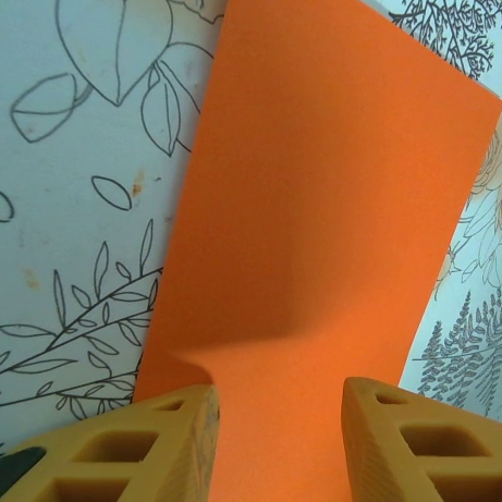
Am I, at my fingertips, closer than 7.2 cm to the bright orange paper sheet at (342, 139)?
A. Yes B. No
A
